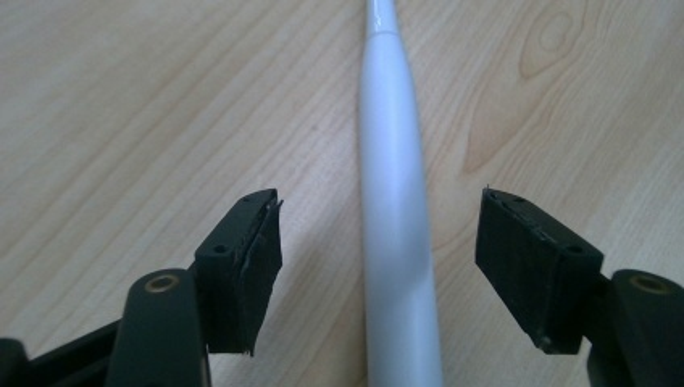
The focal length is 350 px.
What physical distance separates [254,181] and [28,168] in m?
0.095

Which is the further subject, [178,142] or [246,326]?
[178,142]

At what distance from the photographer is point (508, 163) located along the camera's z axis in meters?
0.153

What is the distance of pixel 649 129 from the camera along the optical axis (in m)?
0.159

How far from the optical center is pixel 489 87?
162 millimetres

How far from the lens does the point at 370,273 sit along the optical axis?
0.422ft

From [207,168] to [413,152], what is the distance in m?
0.086

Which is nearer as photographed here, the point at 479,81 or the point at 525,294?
the point at 525,294

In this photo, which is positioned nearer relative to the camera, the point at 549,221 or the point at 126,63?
the point at 549,221

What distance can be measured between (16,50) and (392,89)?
17.1cm

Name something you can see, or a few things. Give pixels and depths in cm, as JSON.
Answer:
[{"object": "handle", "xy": [391, 162], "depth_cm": 13.0}]

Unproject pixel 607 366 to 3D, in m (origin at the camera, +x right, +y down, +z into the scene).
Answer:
(0.047, 0.031, 0.062)

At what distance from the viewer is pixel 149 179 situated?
0.482 feet

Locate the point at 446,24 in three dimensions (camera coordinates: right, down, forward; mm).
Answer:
(50, -82, 169)

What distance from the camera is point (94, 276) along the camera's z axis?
0.137m

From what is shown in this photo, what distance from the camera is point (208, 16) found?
0.545 ft

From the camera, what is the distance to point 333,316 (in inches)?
5.38

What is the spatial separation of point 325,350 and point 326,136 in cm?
8.8
